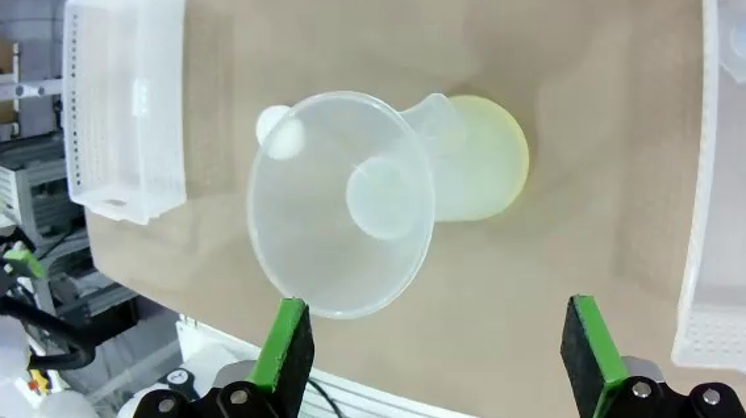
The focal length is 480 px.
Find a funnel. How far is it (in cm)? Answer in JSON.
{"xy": [355, 178], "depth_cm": 25.9}
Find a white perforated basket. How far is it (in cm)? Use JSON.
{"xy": [124, 24], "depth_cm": 55.8}
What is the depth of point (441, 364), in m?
0.456
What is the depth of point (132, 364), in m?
2.188
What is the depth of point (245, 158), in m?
0.504
